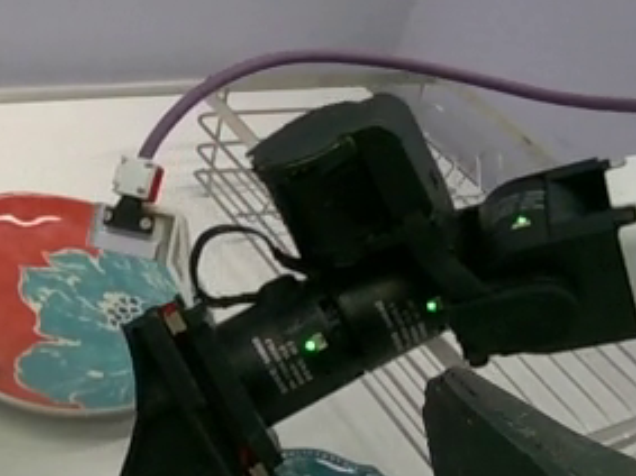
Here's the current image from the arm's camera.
the spot at pixel (7, 259) camera range ... 592 mm
the spot at pixel (79, 322) z-depth ... 576 mm
true distance the spot at pixel (79, 322) to the spot at pixel (7, 259) ... 71 mm
the spot at pixel (21, 429) depth value ... 502 mm
